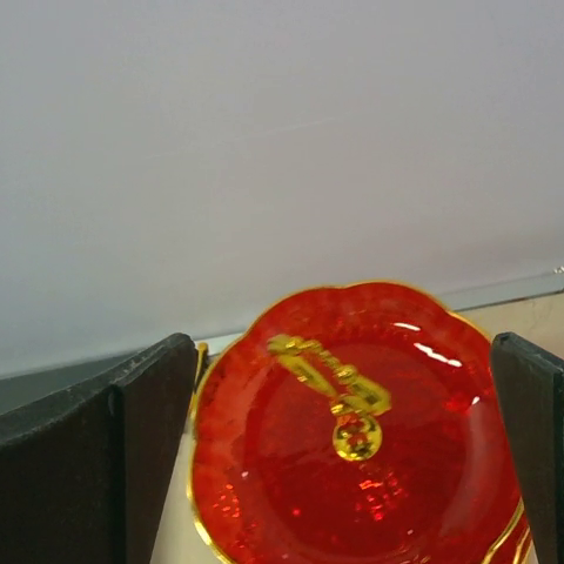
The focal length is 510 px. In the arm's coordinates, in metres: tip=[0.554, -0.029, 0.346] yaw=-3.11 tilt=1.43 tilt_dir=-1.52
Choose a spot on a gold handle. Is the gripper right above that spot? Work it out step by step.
Gold handle: at (361, 405)
Spot straight below the gripper: (379, 438)
Gap right in the image ~ -0.008 m
Gap up in the image ~ 0.014 m
Image right, in the arm's axes = (cos(yaw), sin(yaw)) = (cos(-3.11), sin(-3.11)) = (-1.000, -0.032)
Image up, in the arm's axes = (-sin(yaw), cos(yaw)) = (0.032, -1.000)
Move = gap right * image right + gap up * image up = -0.008 * (-1.000, -0.032) + 0.014 * (0.032, -1.000) = (0.008, -0.014) m
Target = tip + move = (0.554, -0.029) + (0.008, -0.014) = (0.562, -0.043) m
Distance to move = sqrt(0.008**2 + (-0.014)**2) = 0.016 m
Lined up (within 0.02 m)? 0.016 < 0.02, so yes
